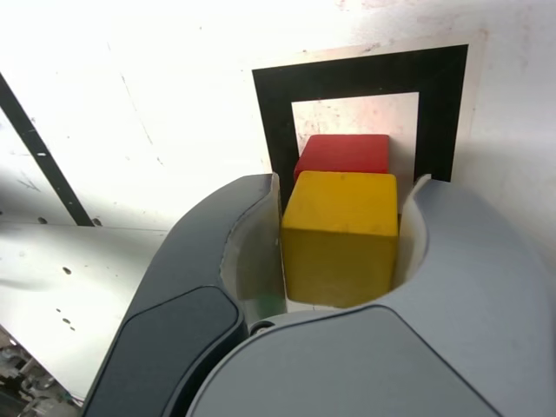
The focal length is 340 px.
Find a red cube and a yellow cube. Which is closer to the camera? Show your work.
Red cube: at (327, 152), depth ≈ 16.3 cm
Yellow cube: at (340, 216), depth ≈ 11.9 cm
Comparison: 11.9 < 16.3
Closer to the camera: yellow cube
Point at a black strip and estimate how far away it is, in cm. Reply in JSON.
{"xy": [14, 112], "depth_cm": 23.3}
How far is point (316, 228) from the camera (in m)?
0.12
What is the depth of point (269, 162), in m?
0.20
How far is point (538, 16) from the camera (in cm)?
12.9
